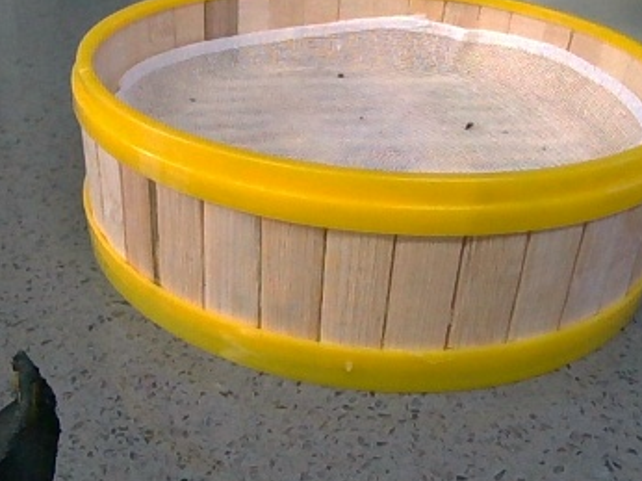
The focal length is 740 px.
What is the depth gap between the gripper fingertips and the steamer basket at (333, 275), along the approach direction only? Roughly is fine.
89 millimeters

